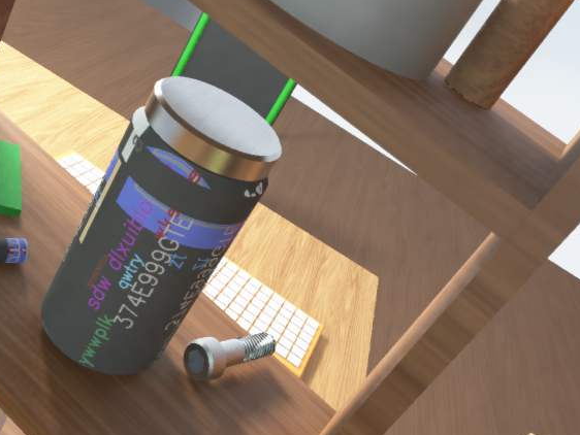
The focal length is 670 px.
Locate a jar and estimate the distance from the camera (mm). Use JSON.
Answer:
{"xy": [158, 225], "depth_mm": 300}

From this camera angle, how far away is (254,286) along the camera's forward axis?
35.37 inches

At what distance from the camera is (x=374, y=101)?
20.7 cm

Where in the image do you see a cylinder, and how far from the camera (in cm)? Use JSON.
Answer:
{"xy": [512, 33], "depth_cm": 27.5}

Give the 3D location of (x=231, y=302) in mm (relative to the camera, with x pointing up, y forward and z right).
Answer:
(-109, 846, -75)

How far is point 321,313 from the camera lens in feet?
3.170

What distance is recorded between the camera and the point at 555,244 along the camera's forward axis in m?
0.193

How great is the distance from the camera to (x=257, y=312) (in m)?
0.853

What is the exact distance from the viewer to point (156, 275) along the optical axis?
31.4 cm

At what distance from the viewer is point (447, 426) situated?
2607mm

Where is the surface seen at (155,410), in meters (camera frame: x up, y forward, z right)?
(-0.103, 0.351, -0.072)

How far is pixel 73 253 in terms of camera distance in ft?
1.085
